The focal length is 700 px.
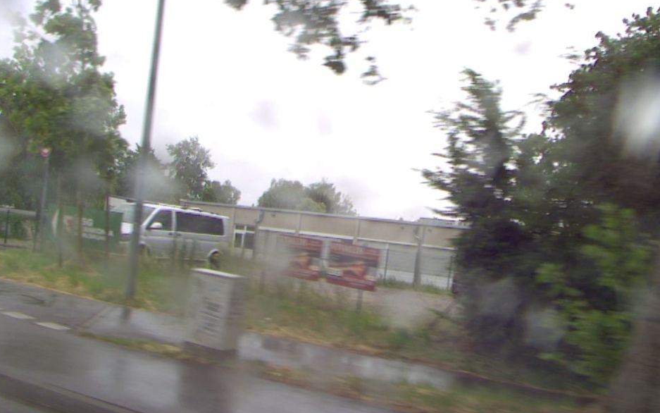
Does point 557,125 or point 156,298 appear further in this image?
point 156,298

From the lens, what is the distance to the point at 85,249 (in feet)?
59.9

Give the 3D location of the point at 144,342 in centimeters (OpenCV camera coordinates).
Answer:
(-232, 165, 873)

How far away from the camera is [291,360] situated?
9.21m

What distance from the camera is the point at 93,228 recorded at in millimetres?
18101

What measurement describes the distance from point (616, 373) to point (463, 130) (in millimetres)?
6929

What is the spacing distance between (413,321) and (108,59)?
8.71 metres

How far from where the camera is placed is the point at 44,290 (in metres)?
12.6

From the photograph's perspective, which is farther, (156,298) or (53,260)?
(53,260)

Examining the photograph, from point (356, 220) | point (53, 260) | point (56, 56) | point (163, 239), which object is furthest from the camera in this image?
point (356, 220)

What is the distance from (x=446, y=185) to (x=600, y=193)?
11.4 ft

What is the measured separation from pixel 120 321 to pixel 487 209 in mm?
6287

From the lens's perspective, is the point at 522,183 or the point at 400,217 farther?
the point at 400,217

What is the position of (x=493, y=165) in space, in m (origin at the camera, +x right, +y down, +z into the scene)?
(2.88, -0.69, 12.20)

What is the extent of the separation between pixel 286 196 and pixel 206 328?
71.1 meters

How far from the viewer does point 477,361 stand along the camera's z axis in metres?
11.2

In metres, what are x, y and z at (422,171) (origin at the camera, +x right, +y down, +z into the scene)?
(1.78, -0.63, 13.28)

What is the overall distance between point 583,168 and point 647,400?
15.9 feet

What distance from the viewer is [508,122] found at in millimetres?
11813

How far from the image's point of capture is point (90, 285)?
13.2 metres

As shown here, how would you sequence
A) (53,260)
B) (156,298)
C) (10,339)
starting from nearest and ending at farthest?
(10,339), (156,298), (53,260)

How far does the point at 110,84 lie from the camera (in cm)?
1617

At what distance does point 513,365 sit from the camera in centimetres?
1142
